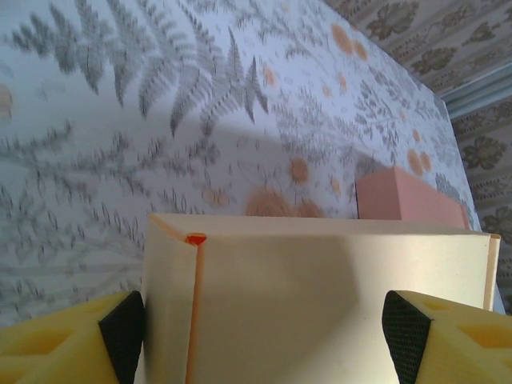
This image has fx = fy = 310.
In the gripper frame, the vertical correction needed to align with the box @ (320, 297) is 0.4cm up.
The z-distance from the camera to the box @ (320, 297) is 9.1cm.
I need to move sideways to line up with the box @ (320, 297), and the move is 1.6cm to the right.
